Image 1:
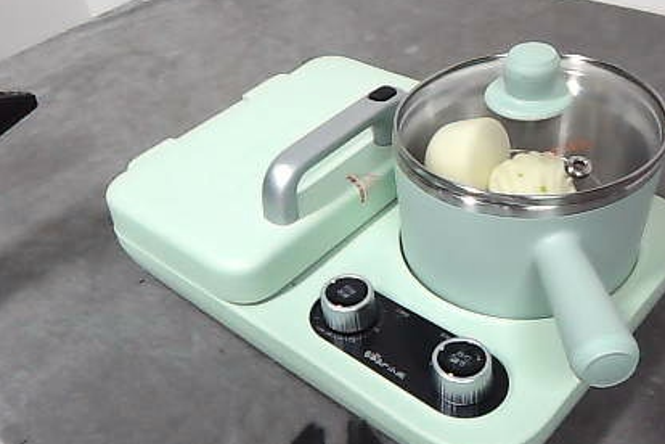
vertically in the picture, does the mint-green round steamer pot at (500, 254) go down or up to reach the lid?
up
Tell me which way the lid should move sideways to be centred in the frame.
left
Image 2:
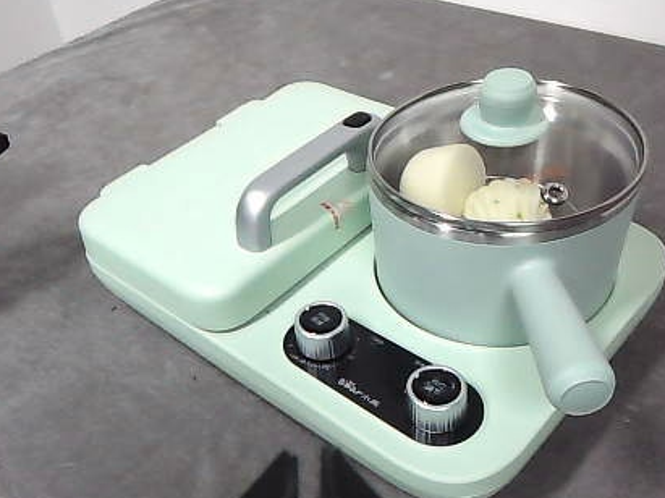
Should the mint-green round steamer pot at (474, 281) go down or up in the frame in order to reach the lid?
up
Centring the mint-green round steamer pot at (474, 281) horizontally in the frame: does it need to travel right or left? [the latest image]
left
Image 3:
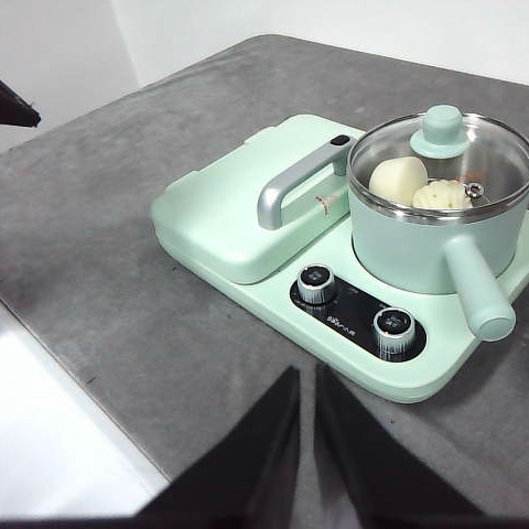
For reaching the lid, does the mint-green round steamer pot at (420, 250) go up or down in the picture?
up
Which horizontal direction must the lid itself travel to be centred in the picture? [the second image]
left
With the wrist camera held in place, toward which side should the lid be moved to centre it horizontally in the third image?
left
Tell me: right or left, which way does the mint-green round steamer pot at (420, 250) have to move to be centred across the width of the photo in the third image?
left
